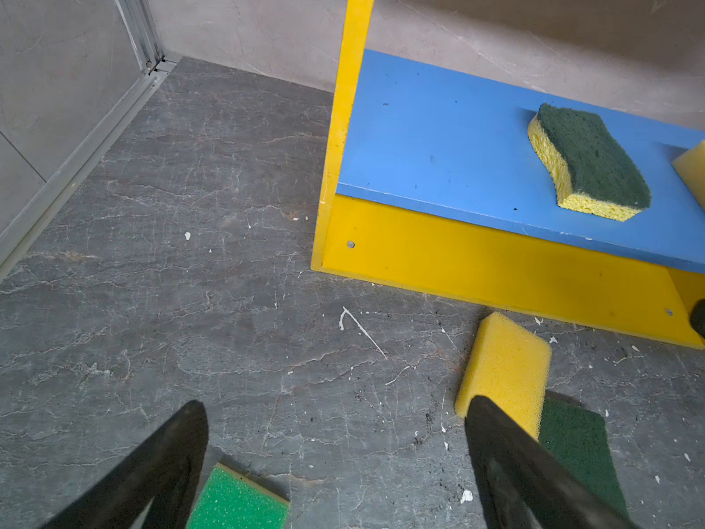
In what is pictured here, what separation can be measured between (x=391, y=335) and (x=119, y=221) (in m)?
0.340

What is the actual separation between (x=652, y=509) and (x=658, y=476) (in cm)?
3.3

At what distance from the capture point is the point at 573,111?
0.303m

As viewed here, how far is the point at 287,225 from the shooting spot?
1.229 feet

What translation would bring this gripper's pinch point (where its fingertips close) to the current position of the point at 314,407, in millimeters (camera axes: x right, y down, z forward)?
(-31, 80, 192)

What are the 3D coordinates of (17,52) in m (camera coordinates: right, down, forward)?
(-0.395, -0.233, 0.317)

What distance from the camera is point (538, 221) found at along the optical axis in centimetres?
25.2

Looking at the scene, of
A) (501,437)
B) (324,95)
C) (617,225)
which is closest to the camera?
(501,437)

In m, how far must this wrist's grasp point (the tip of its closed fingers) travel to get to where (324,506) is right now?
0.214

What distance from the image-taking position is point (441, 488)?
0.277 meters

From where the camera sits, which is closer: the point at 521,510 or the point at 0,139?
the point at 521,510

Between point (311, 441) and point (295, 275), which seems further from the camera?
point (295, 275)

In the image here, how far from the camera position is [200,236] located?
0.344 m

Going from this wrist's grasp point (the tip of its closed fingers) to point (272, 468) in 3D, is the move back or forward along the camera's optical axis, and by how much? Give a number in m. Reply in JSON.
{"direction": "forward", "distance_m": 0.164}

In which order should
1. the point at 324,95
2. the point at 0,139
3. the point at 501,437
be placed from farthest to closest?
the point at 324,95 > the point at 0,139 > the point at 501,437

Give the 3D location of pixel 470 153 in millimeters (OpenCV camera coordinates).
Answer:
(108, -97, 277)

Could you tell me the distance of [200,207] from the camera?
0.362 metres

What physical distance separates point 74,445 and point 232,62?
562 mm

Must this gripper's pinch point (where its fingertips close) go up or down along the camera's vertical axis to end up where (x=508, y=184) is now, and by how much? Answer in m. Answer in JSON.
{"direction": "up", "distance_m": 0.113}

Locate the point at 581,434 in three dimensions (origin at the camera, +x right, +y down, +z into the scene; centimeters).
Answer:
(21.8, 15.1, 30.2)

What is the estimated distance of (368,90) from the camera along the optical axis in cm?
29.5

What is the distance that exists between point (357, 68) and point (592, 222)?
23.9cm

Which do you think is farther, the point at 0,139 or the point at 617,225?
the point at 0,139

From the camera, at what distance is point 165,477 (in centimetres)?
7.6

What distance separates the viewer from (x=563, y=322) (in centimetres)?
38.7

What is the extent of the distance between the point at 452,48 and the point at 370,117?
31.2 cm

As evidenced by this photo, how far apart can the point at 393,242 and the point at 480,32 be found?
34.5cm
